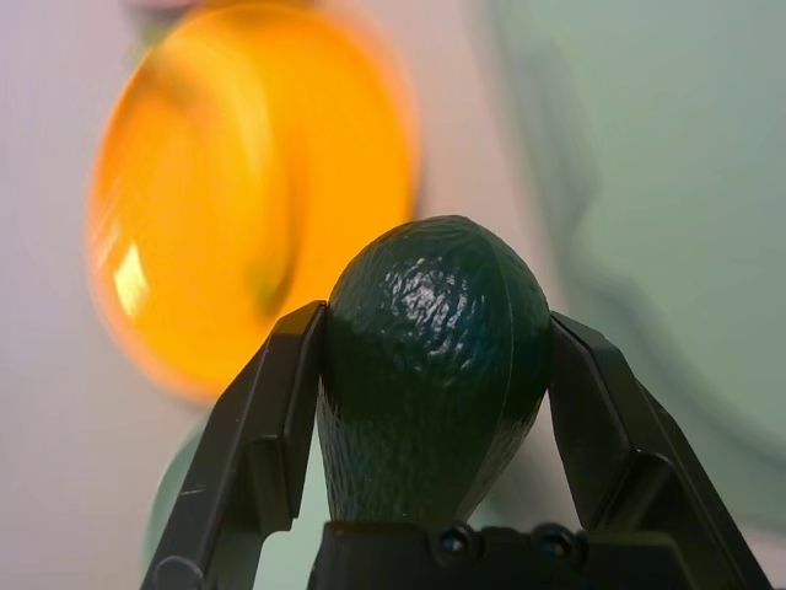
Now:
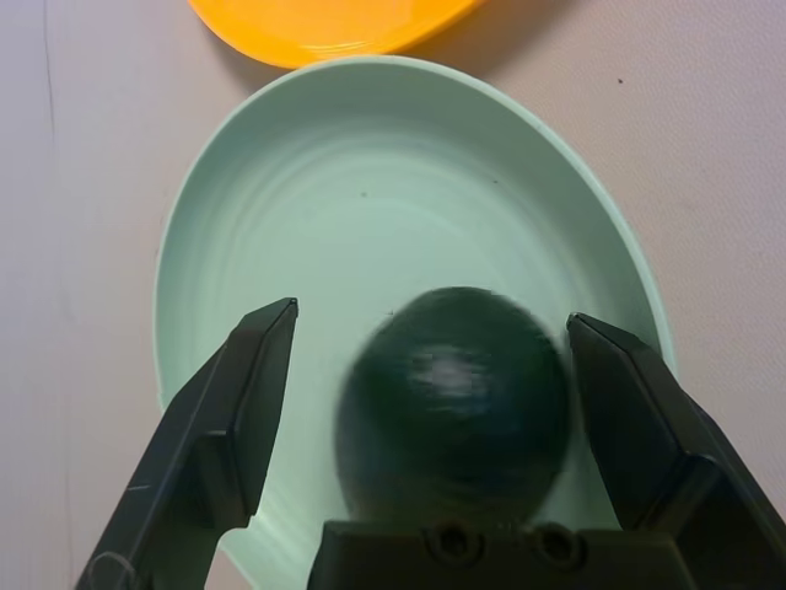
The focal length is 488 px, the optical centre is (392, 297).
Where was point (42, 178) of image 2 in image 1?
[16, 470]
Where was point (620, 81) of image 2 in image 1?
hidden
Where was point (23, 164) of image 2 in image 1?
out of view
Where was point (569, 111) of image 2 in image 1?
hidden
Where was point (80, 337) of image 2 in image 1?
out of view
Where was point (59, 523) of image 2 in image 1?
out of view
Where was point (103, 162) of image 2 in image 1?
[85, 447]
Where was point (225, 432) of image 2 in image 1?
on the gripper
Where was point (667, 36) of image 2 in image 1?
hidden
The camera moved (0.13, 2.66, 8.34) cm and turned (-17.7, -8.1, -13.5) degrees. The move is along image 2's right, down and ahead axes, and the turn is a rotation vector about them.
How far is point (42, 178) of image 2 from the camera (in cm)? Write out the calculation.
Match in image 1: (16, 470)
Lens distortion: small
Without the rotation = (16, 470) rotated by (17.7, 8.1, 13.5) degrees = (116, 233)
Disparity in x = 116 - 42 = 74 px
Pixels from centre = 116 - 392 = -276 px
Depth = (focal length × move right - pixels from centre × move ahead) / disparity = (488 × 0.13 - (-276) × 8.34) / 74 = (63.44 - (-2301.84)) / 74 = 2365.28 / 74 = 32.0 cm
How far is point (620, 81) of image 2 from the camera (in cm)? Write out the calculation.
Match in image 1: hidden, so can't triangulate
Estimated depth ≈ 12.7 cm
